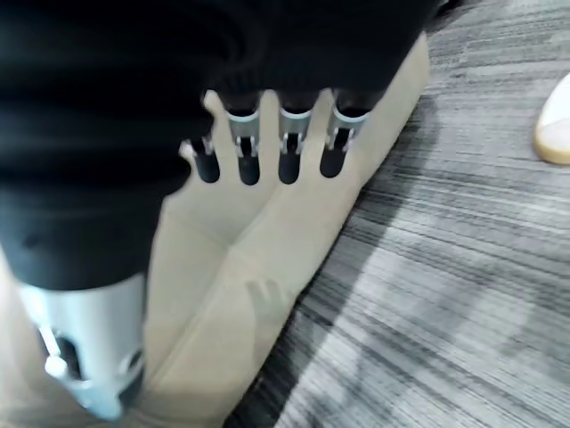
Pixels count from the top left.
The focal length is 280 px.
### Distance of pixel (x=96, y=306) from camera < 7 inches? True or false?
True.

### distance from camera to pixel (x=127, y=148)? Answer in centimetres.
It's 5.9 centimetres away.

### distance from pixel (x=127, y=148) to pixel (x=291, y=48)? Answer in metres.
My estimate is 0.043 metres.

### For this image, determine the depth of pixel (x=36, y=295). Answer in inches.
Estimated at 2.9 inches.

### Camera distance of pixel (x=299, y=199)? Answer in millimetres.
Approximately 377 millimetres.

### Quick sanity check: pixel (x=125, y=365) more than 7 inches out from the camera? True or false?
False.

